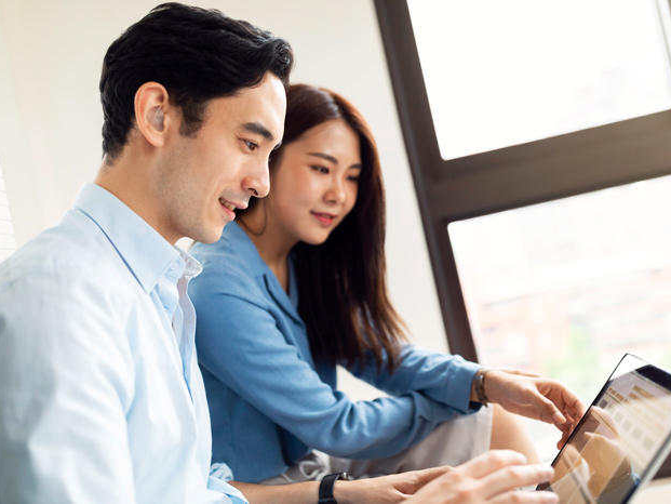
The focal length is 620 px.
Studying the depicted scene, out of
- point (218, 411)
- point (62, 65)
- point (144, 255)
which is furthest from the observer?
point (62, 65)

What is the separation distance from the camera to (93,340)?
2.15ft

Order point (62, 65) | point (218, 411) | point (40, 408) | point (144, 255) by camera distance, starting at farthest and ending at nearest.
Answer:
point (62, 65)
point (218, 411)
point (144, 255)
point (40, 408)

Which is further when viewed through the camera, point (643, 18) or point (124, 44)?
point (643, 18)

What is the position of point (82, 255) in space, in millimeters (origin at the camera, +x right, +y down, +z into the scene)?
(-297, 4, 735)

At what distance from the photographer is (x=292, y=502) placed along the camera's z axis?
1125 mm

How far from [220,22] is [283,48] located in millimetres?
106

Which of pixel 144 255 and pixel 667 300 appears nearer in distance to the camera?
pixel 144 255

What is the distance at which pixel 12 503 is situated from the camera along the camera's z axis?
1.95 feet

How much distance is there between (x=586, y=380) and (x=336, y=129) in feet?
3.84

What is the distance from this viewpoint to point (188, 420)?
2.67 ft

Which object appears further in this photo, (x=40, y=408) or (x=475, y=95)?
(x=475, y=95)

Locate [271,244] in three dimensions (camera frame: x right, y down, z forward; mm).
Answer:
(-153, -17, 1493)

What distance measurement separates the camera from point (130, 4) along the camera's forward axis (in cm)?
181

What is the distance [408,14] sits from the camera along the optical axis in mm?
1871

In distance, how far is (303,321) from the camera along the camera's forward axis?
1516 millimetres

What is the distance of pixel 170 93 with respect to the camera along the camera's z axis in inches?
35.1

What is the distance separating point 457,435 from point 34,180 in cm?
129

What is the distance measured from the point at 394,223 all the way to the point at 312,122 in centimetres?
48

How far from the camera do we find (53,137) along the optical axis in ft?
5.96

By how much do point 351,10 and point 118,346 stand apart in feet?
4.60

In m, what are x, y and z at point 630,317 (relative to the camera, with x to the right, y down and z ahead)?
(0.93, 0.21, 1.93)

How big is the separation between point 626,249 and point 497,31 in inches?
31.3
